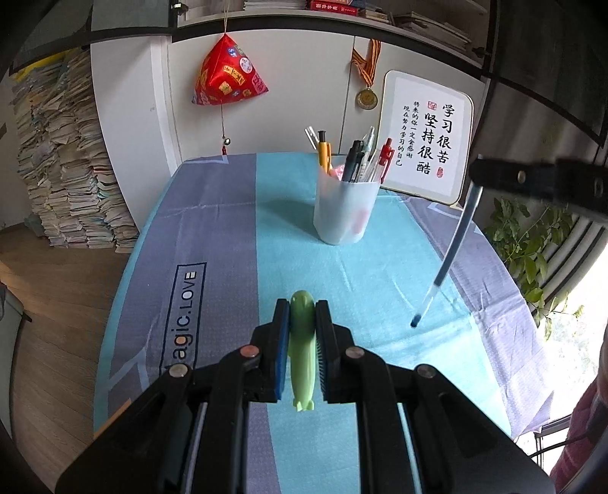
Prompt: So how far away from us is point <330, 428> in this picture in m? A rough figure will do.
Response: 0.15 metres

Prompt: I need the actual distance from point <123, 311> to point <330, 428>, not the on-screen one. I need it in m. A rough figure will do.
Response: 0.25 metres

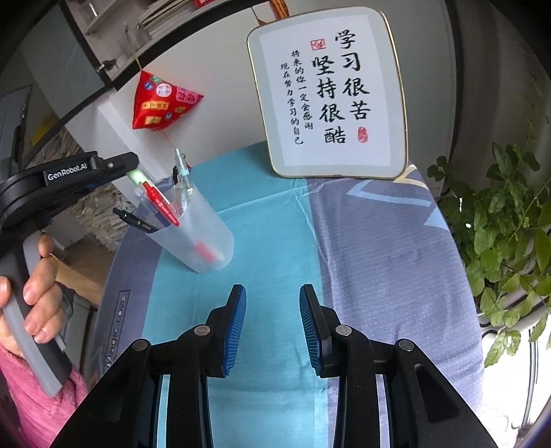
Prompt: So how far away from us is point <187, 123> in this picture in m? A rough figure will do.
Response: 0.56 metres

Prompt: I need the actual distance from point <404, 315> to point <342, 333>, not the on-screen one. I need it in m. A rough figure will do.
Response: 0.12 metres

